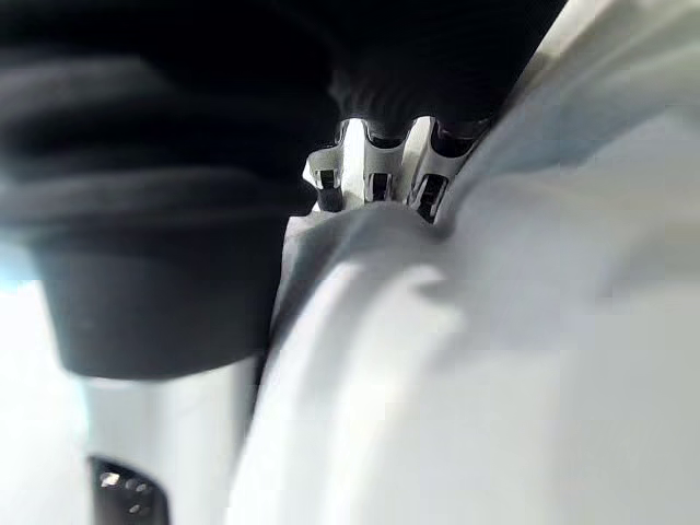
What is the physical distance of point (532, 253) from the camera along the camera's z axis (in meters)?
0.066

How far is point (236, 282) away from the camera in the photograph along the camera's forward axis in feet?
0.199

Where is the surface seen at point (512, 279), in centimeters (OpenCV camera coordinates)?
(3.4, 0.1, 6.5)

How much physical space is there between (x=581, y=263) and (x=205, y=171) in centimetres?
6.6

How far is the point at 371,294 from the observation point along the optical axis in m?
0.070

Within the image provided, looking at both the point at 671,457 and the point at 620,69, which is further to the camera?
the point at 620,69

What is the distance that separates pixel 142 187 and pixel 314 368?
4.2cm

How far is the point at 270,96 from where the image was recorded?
0.051 m

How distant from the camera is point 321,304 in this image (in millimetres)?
70

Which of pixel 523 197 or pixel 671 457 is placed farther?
pixel 523 197

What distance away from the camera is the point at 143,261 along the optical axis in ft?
0.173

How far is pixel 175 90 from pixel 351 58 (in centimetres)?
3.3

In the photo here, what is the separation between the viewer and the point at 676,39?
73 mm

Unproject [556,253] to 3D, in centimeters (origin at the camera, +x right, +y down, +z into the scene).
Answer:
(4.1, -0.4, 6.3)

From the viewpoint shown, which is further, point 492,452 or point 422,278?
point 422,278

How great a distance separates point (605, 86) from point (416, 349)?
8.3 centimetres

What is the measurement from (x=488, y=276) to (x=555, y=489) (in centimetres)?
3.8

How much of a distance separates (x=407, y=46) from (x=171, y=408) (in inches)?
3.23

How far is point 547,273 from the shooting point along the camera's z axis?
0.062 metres

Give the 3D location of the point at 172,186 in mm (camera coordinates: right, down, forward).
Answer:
(-26, -14, 51)

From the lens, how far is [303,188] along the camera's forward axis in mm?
64
